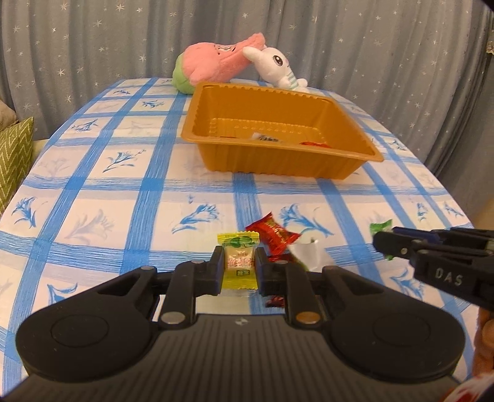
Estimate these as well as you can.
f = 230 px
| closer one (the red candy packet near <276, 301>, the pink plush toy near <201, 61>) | The red candy packet |
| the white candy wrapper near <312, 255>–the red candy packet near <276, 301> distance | 5.1 cm |
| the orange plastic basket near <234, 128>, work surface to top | 6.3 cm |
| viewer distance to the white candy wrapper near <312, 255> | 19.3 cm |
